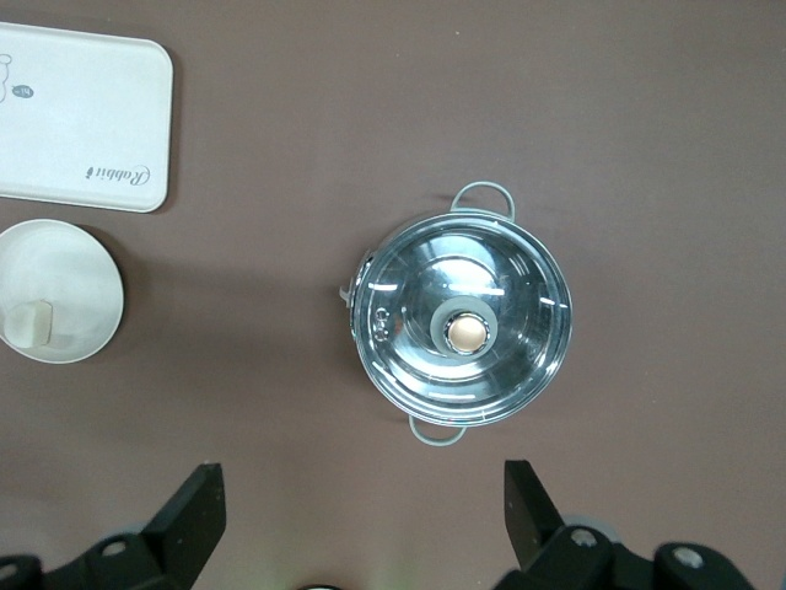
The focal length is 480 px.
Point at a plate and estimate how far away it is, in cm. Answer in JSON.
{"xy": [80, 264], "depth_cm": 65.5}
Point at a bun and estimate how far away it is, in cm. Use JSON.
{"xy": [27, 325], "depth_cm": 65.4}
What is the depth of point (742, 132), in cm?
61.4
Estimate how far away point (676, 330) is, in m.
0.651
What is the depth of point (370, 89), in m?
0.619
